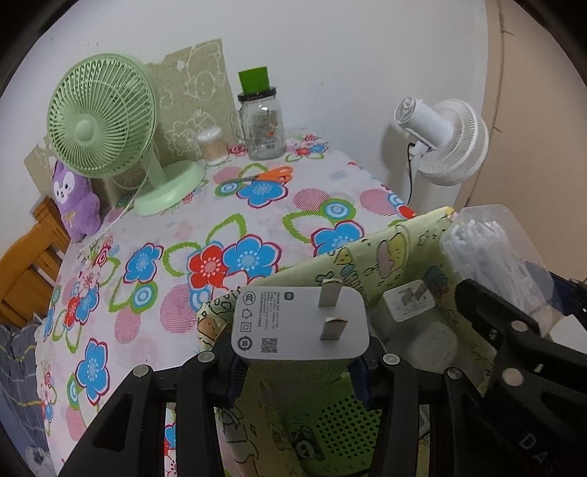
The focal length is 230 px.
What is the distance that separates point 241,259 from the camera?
0.266 m

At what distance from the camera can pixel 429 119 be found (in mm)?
428

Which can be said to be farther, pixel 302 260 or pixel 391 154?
pixel 391 154

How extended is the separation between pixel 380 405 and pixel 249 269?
0.701 feet

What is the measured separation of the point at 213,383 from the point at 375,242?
0.118 metres

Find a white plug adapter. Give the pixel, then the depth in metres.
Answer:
(299, 323), 0.075 metres

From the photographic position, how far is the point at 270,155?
1.346 feet

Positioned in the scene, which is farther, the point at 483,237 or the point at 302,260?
the point at 302,260

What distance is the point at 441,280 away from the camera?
0.560 feet

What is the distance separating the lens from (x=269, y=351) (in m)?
0.069

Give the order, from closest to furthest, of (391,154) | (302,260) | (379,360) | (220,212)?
(379,360) → (302,260) → (220,212) → (391,154)

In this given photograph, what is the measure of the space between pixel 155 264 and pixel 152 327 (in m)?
0.101

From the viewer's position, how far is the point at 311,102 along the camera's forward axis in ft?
1.593

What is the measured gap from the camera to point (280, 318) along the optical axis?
0.076 metres

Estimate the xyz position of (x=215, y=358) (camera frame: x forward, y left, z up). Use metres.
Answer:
(0.075, 0.030, -0.038)

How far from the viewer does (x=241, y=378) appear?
8.2 cm

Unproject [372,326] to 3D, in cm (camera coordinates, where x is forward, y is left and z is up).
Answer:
(17.4, -6.3, -5.8)

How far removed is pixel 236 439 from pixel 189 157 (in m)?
0.565
